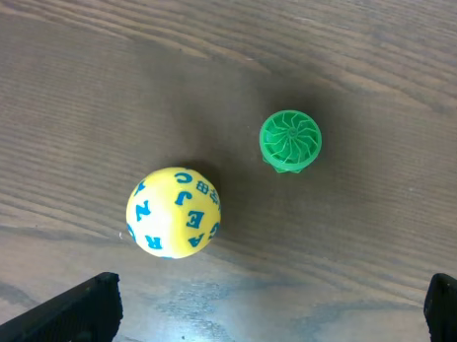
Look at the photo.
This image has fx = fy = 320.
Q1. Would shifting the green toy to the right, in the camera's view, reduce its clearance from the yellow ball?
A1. no

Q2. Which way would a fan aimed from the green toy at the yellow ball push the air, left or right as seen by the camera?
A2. left

